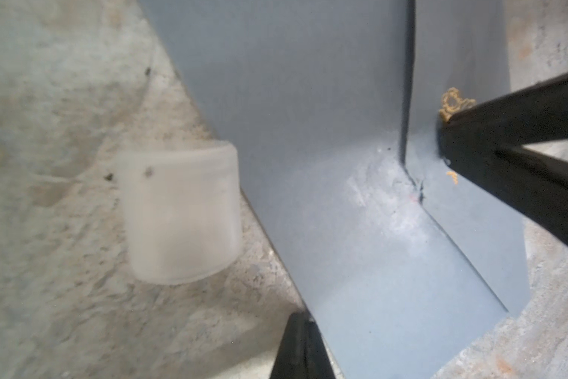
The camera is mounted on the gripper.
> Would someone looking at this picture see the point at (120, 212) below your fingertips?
No
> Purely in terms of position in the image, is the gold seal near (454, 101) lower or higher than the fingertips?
Higher
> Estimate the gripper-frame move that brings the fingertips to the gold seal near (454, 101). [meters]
Right 0.059 meters; up 0.070 meters; forward 0.033 meters
